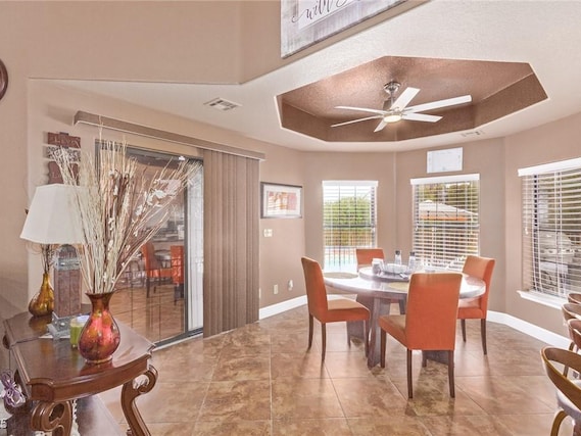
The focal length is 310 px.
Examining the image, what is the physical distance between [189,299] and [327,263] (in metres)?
2.41

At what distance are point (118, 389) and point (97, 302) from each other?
167 cm

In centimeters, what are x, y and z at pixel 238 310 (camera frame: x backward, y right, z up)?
(-390, -68, -119)

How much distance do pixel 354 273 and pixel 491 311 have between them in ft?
6.24

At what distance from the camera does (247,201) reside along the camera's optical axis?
4.04m

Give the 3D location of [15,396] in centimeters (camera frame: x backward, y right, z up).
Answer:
(-178, -167, -108)

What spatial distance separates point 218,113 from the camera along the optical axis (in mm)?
3229

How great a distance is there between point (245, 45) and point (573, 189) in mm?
3746

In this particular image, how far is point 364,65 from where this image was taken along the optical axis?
9.63ft

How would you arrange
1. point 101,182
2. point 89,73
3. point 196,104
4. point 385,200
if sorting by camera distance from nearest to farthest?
point 101,182
point 89,73
point 196,104
point 385,200

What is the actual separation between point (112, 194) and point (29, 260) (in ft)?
5.90

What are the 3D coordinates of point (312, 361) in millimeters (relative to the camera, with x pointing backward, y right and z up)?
(-3025, 215, -1419)

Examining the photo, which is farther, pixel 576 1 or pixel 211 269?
pixel 211 269

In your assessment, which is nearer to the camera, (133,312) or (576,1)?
(576,1)

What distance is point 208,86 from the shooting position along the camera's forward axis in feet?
8.46

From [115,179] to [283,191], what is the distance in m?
3.44

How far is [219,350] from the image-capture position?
10.6 feet

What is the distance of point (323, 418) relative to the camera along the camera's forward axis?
2.18m

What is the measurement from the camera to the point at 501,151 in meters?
4.32

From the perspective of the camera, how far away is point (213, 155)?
3.62 meters

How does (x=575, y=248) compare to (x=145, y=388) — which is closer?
(x=145, y=388)

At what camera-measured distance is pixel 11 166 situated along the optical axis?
235 cm

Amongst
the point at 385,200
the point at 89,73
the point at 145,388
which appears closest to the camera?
the point at 145,388
